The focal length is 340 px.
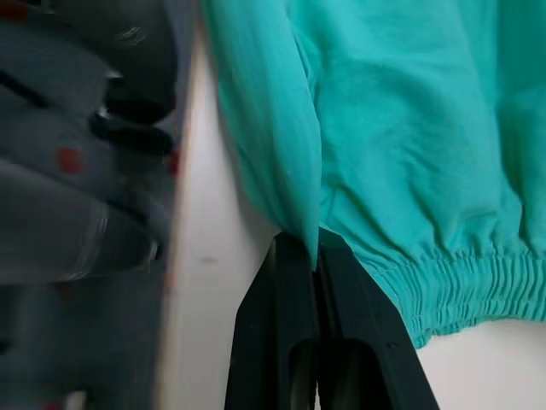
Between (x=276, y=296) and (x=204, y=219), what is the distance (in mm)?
62

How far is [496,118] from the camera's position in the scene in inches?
4.69

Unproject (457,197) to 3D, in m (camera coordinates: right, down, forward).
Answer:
(0.059, -0.002, 0.105)

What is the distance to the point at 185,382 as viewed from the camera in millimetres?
116

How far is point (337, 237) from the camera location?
0.078m

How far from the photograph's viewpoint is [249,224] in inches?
4.64

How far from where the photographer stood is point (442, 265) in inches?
4.16

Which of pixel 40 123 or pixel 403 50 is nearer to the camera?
pixel 403 50

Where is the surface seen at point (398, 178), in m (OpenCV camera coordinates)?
(0.042, -0.008, 0.108)

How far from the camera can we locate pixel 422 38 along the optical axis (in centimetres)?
11.3

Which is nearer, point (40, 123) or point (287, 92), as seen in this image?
point (287, 92)

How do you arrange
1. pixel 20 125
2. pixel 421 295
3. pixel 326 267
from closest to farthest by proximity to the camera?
pixel 326 267 → pixel 421 295 → pixel 20 125

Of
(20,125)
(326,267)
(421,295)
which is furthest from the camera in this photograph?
(20,125)

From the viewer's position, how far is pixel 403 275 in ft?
0.341

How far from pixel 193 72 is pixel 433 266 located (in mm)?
105

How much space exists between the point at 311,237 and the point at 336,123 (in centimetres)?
4.4

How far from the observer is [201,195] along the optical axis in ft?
0.391

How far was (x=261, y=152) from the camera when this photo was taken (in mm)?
92

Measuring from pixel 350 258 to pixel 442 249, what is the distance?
0.049m

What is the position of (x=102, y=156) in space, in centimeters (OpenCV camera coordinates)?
(-39.7, -11.6, 79.9)

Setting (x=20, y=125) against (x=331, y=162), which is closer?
(x=331, y=162)
